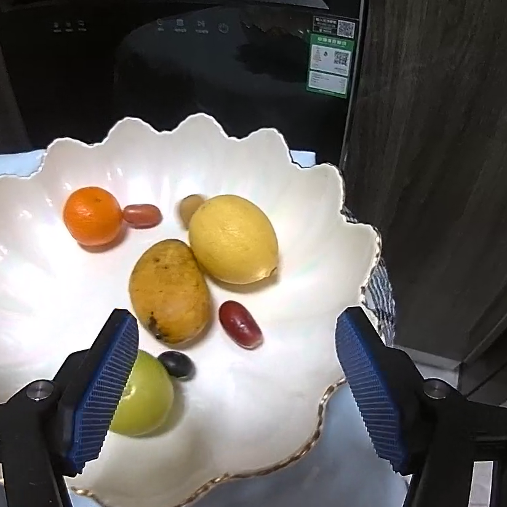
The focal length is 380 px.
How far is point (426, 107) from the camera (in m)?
0.34
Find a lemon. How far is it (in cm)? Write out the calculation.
Position in the image: (232, 238)
Opposite edges: (218, 196), (247, 283)
Size in pixels = sqrt((247 - 218)^2 + (283 - 196)^2) = 92 px
Real size ≈ 5.7 cm
Distance = focal length * real size / size in pixels = 380 * 5.7 / 92 = 23.5 cm
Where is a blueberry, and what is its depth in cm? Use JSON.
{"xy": [177, 363], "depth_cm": 20.1}
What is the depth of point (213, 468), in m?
0.14
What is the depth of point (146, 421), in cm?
15.9
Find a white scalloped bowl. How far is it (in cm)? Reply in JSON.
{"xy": [37, 296], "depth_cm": 24.7}
